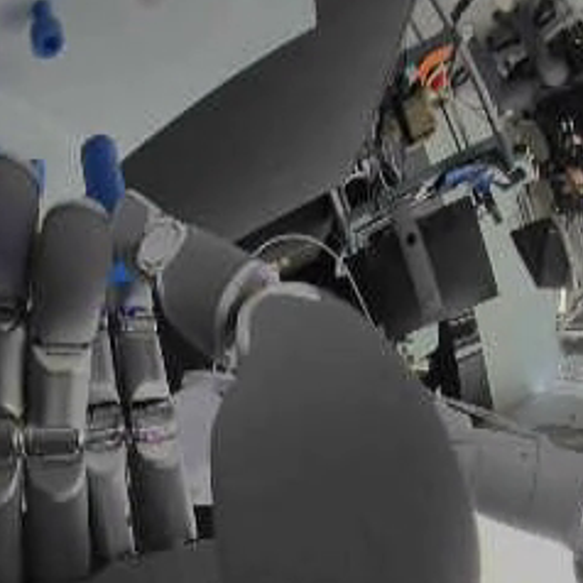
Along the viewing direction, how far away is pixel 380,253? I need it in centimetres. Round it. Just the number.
129
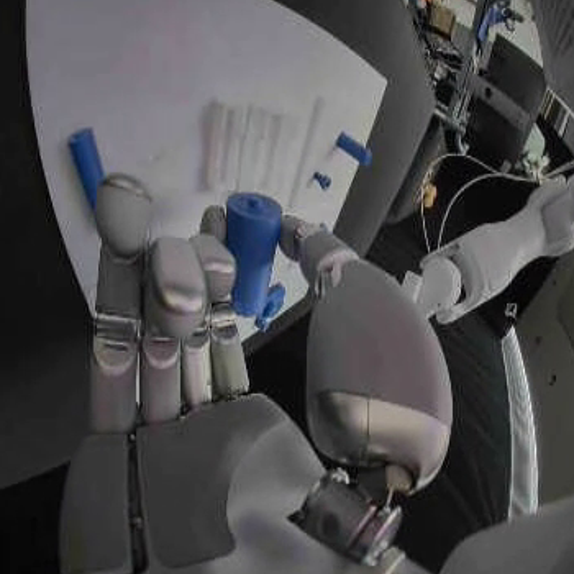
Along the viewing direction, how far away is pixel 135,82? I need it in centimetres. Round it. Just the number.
8
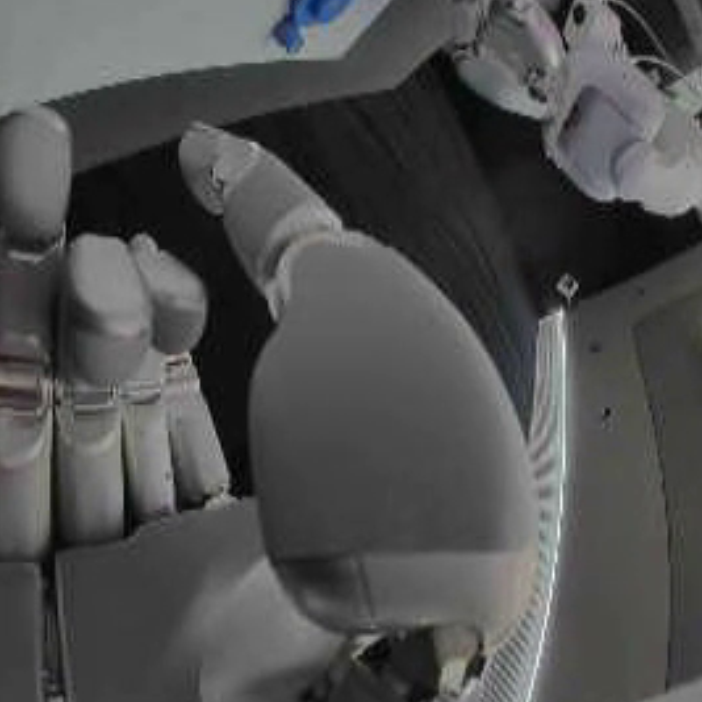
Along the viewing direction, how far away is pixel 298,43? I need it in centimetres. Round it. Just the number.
24
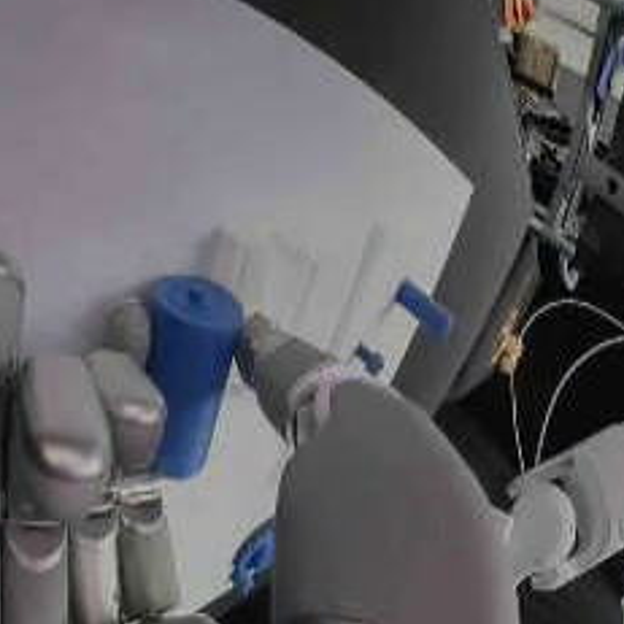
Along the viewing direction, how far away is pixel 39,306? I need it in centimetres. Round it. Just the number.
9
